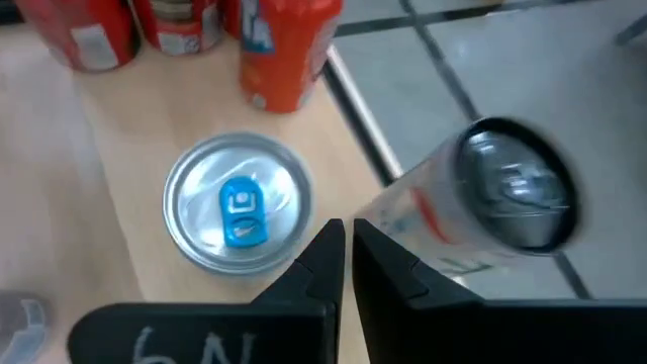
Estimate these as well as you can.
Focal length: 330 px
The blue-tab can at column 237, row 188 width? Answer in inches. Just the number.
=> 4.2
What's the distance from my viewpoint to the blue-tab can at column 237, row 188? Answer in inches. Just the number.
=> 9.2
